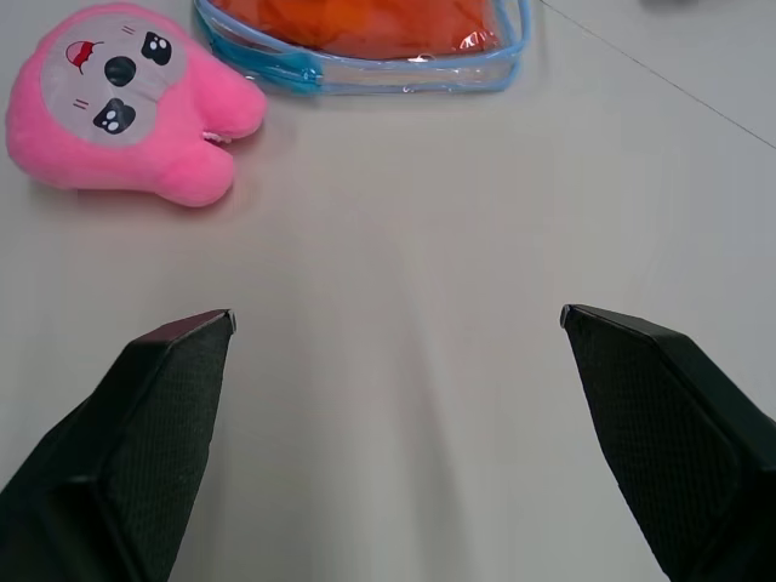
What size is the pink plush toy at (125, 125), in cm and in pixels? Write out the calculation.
True size ≈ 7.8 cm
Opposite edges: (95, 188), (175, 25)
Size in the image = √((175 − 95)² + (188 − 25)²) = 182 px
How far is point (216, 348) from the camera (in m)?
0.094
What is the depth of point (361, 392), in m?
0.195
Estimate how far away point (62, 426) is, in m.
0.061
